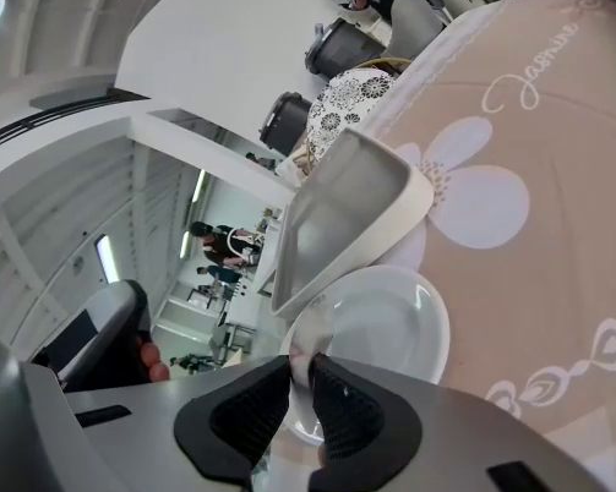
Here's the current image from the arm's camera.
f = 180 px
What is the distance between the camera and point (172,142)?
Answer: 1412 mm
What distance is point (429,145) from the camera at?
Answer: 152 mm
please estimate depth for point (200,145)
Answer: 1471 mm
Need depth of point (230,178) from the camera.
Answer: 1667 mm
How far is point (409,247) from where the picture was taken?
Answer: 128 mm
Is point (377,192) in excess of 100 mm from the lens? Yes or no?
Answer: yes
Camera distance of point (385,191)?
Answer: 168 mm
